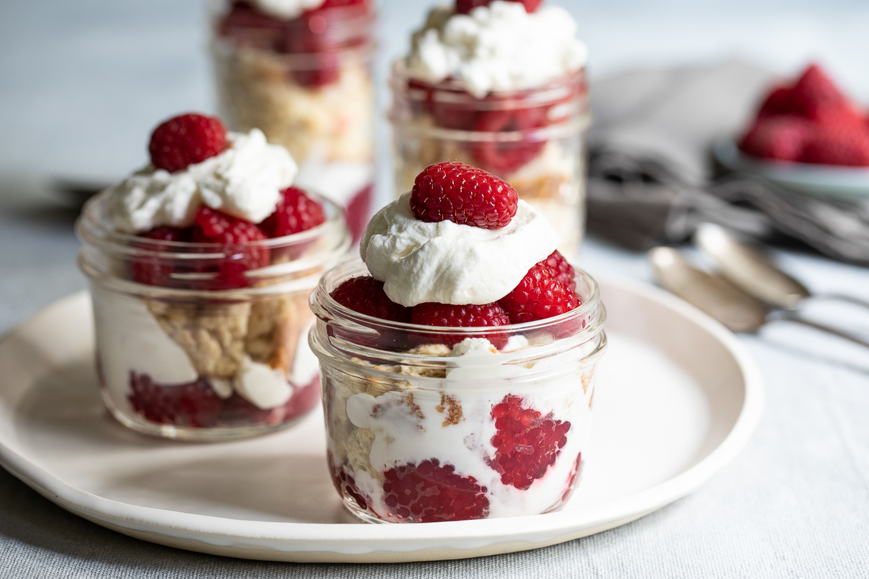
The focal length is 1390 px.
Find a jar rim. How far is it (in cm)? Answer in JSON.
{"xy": [380, 325], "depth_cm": 32.4}
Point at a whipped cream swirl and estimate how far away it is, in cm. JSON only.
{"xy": [452, 255], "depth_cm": 32.1}
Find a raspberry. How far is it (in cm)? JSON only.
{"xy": [432, 493], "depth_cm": 32.5}
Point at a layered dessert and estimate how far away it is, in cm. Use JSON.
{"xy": [456, 357], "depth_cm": 31.5}
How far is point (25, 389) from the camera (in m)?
0.410
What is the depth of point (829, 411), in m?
0.422
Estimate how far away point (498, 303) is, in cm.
32.9
